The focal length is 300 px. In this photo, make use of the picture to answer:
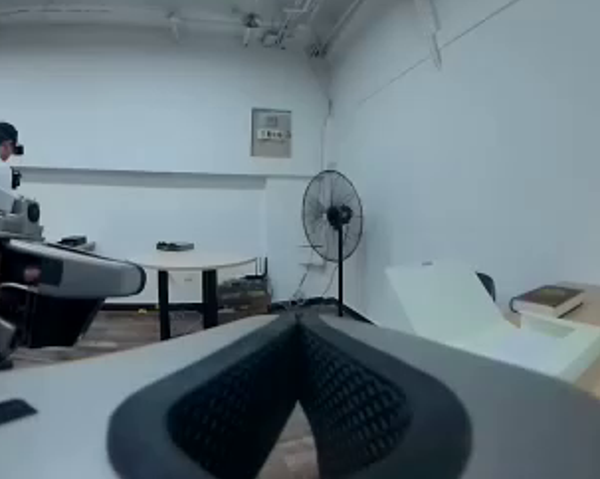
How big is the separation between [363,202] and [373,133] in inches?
24.85

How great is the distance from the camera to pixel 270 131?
3.036 meters

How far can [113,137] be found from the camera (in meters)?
2.596

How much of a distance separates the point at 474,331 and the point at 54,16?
4.214 m

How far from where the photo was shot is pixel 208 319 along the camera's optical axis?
216.5 centimetres

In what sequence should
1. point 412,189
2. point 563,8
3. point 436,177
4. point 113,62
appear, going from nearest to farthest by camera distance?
point 563,8, point 436,177, point 412,189, point 113,62

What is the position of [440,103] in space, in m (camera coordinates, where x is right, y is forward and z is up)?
(0.903, 1.650, 0.831)

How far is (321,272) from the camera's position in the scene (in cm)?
332.2

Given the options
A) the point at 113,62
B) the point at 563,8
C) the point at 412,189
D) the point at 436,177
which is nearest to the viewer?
the point at 563,8

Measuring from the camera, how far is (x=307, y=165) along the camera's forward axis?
3.185 metres

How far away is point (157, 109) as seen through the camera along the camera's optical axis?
268.5cm

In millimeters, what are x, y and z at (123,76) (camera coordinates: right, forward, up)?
(-1867, 2533, 1616)

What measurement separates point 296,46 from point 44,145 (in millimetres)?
2972

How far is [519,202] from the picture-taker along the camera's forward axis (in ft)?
4.117

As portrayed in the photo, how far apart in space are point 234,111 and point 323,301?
2.266m

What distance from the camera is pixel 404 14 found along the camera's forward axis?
1.789 metres

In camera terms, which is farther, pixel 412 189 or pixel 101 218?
pixel 101 218

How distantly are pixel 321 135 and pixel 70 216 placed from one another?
9.206 feet

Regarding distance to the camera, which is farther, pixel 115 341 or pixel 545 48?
pixel 115 341

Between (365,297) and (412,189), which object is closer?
(412,189)

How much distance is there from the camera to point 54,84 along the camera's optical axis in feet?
7.626

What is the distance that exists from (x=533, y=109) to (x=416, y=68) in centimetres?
96.9

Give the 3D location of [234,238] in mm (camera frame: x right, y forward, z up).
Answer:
(-673, 3078, -1)
